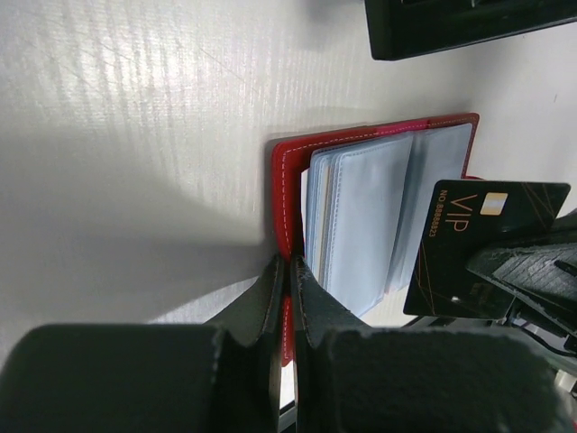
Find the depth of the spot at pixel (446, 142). approx. 18.4 cm
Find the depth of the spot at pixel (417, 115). approx. 17.1 cm
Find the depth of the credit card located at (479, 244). approx. 17.3 cm
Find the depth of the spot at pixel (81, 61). approx. 8.2 cm
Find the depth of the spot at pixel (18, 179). approx. 8.3 cm
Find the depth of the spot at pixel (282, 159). approx. 12.6 cm
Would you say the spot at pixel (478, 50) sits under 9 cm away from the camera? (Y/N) N
